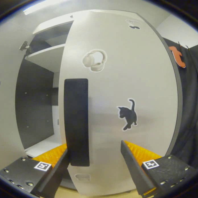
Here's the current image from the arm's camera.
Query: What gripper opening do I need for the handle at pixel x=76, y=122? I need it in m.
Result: 0.032 m
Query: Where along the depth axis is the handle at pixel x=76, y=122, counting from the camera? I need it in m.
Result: 0.116 m
